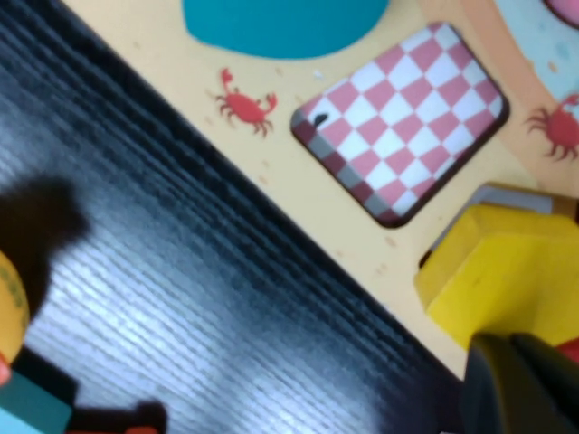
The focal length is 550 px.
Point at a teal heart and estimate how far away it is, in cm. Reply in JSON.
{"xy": [276, 29], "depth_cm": 8.4}
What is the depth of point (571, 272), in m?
0.105
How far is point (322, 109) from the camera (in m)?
0.100
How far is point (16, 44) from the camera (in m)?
0.094
